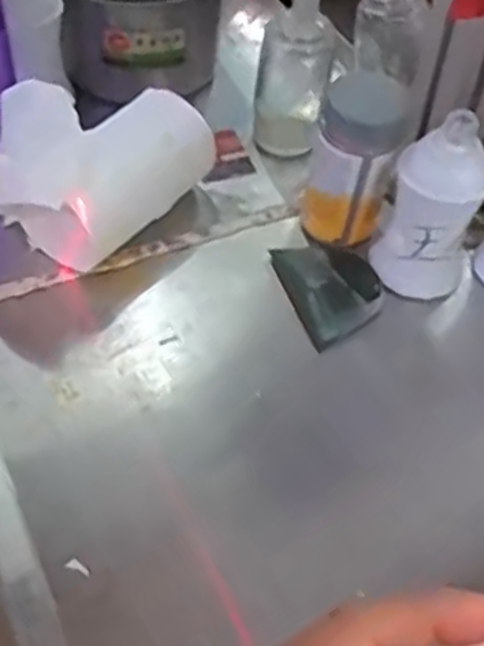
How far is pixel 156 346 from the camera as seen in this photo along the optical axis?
514 millimetres

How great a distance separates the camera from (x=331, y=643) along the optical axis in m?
0.226

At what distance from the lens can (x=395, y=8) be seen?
60.5 cm

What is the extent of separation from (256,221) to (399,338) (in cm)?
13.8

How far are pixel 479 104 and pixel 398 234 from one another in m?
0.105

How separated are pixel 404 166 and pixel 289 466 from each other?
0.630 feet

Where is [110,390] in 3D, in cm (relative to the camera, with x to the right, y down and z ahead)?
(-7.9, 4.0, 48.7)

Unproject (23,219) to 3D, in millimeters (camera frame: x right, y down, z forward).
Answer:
(-148, -70, 554)

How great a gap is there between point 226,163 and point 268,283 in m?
0.130

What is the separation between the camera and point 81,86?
660 mm

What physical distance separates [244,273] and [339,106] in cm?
12.2

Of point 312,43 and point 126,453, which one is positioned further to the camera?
point 312,43

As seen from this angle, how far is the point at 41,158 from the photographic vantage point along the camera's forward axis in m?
0.525

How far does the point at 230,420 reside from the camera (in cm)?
50.1

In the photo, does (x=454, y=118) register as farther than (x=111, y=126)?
No

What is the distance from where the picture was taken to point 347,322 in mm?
532

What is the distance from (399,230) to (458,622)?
1.084 ft

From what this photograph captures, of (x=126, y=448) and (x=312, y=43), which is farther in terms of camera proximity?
(x=312, y=43)

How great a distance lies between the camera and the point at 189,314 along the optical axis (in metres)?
0.534

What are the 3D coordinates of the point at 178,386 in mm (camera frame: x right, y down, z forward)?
(-39, 38, 501)

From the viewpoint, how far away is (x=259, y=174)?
2.086 feet
